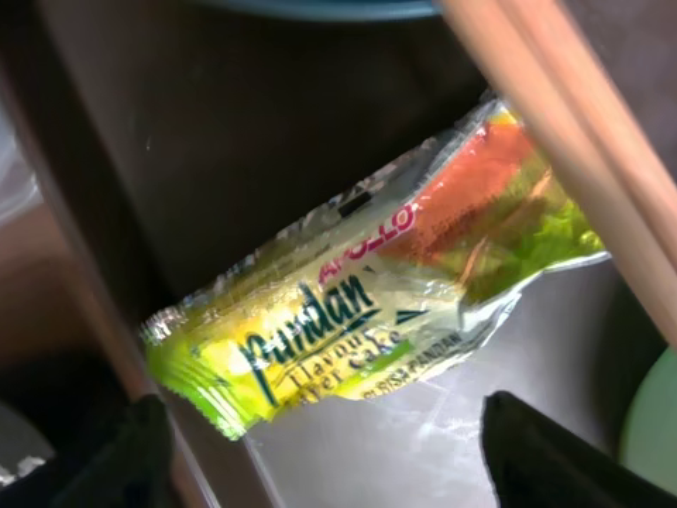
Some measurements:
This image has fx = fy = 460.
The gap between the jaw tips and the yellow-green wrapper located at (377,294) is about 1.7 inches.
